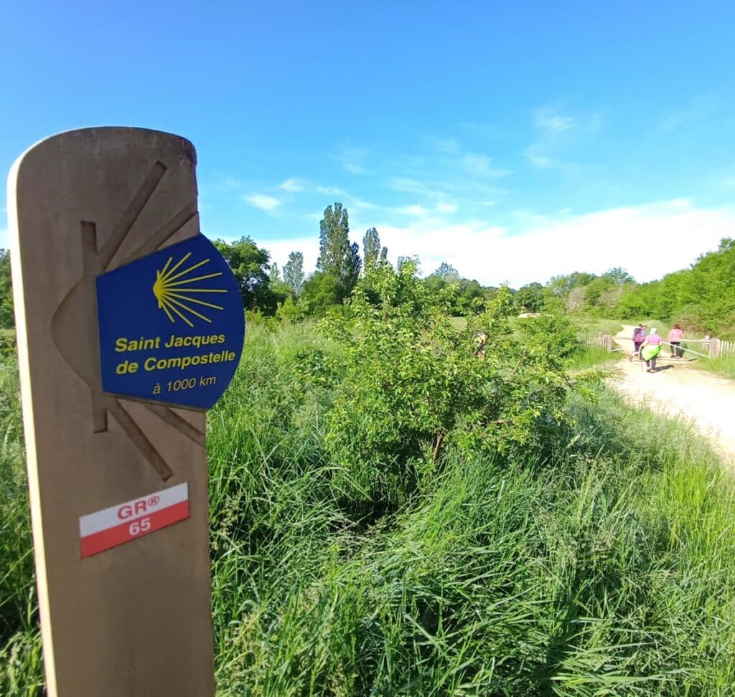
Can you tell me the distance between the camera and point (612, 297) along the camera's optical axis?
4069cm

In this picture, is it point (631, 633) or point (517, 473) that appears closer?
point (631, 633)

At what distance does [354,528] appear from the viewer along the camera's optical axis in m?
3.19

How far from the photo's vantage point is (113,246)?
1070 millimetres

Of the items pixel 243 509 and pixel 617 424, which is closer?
pixel 243 509

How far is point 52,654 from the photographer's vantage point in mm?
1033

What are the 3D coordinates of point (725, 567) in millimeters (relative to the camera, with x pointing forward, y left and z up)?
(3342, -2673, -1638)

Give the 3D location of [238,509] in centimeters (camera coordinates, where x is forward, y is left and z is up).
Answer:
(268, 77, -97)

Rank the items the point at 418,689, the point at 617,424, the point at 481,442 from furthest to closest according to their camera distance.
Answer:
1. the point at 617,424
2. the point at 481,442
3. the point at 418,689

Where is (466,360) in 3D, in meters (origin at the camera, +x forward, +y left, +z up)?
(3.54, -0.78, -0.09)

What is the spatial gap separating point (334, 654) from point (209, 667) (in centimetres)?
66

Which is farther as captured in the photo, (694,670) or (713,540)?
(713,540)

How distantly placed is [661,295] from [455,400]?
106ft

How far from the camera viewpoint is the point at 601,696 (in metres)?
2.07

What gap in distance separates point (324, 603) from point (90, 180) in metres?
1.90

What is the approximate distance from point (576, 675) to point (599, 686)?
130 millimetres

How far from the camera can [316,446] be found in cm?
376

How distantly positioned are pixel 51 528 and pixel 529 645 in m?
2.13

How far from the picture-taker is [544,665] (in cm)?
212

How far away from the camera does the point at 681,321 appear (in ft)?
64.0

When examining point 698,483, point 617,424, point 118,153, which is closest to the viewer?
point 118,153

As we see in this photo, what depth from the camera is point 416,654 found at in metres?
1.98

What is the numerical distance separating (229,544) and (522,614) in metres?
1.60
